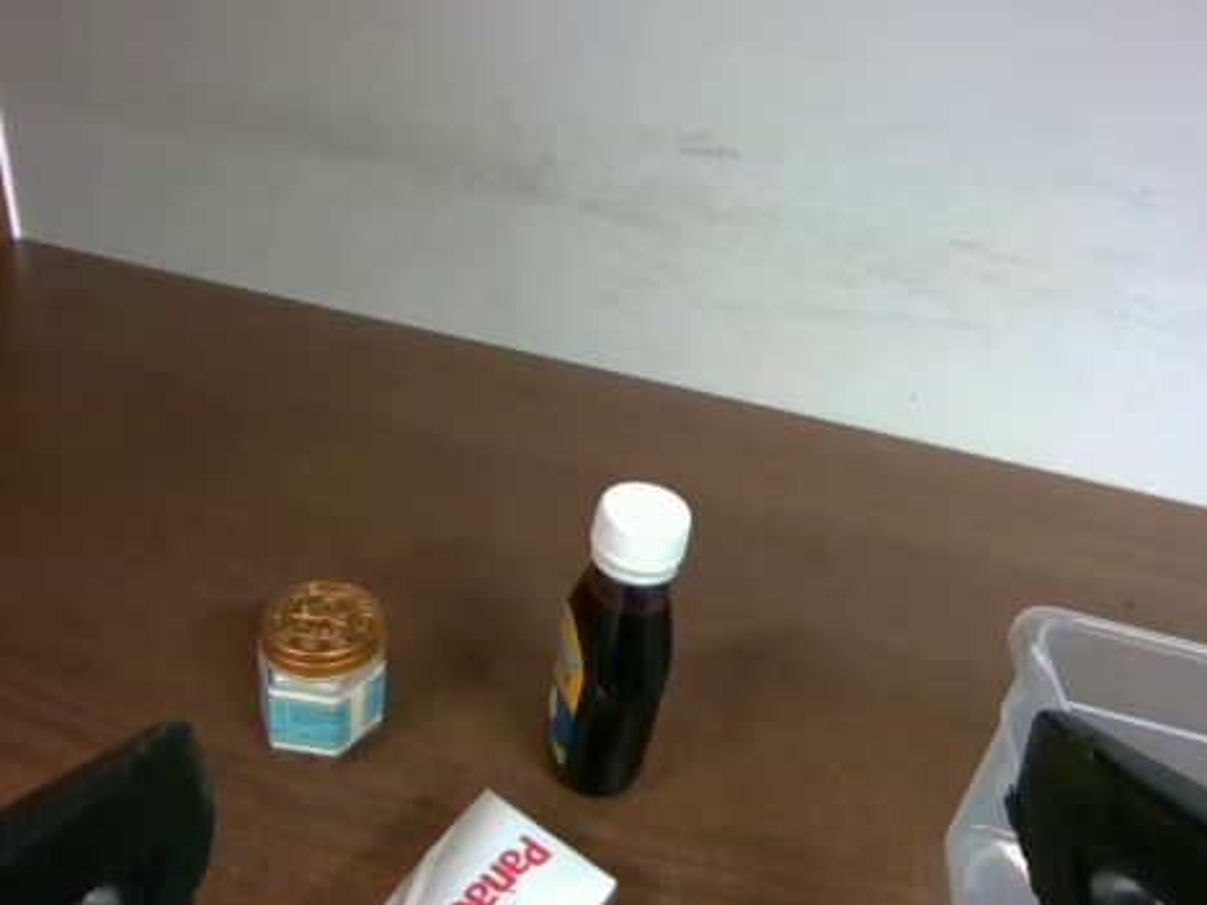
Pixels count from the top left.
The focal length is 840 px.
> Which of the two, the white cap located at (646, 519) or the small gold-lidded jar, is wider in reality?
the small gold-lidded jar
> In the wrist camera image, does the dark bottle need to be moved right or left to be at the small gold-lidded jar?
left
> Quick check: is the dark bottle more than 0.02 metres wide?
yes
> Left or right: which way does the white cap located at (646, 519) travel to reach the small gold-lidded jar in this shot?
left
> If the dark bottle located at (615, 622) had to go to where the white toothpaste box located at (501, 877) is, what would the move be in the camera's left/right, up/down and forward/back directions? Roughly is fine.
0.03 metres left; 0.07 metres down; 0.03 metres back
